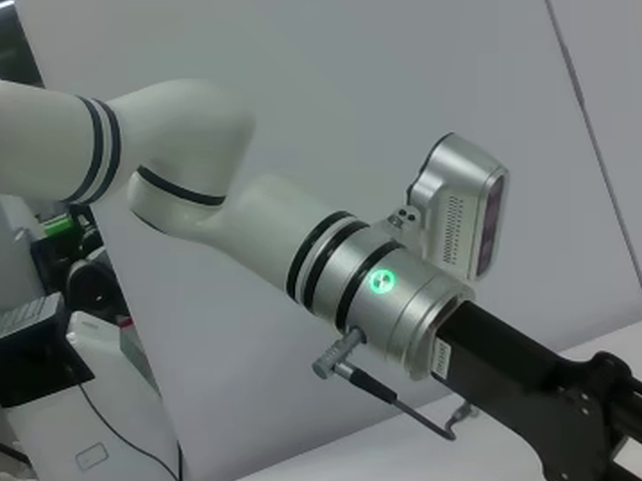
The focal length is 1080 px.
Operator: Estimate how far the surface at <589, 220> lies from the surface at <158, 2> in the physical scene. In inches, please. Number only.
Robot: 15.5
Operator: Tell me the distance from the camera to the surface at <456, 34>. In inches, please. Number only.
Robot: 34.3
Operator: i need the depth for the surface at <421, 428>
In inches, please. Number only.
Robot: 32.9
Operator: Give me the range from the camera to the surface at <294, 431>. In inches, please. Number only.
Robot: 34.8
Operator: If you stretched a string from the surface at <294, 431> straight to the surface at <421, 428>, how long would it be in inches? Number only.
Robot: 4.3
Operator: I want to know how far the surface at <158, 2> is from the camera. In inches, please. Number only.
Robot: 32.5
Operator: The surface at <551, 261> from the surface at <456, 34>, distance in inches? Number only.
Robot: 8.0
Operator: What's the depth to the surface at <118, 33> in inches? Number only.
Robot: 32.5
